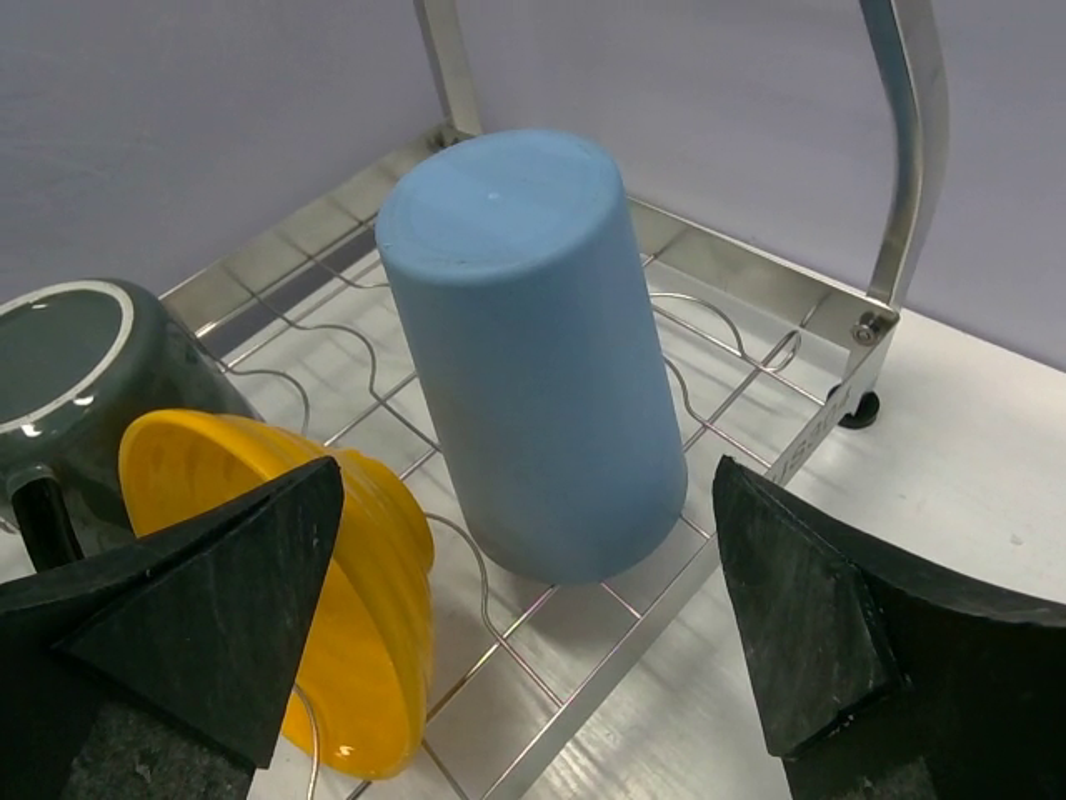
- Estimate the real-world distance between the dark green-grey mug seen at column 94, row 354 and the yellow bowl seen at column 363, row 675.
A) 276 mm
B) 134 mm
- B
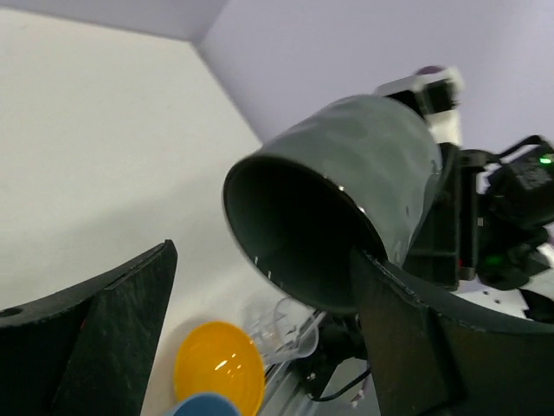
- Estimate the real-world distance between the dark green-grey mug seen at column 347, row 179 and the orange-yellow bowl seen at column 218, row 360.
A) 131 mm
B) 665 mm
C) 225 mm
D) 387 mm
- D
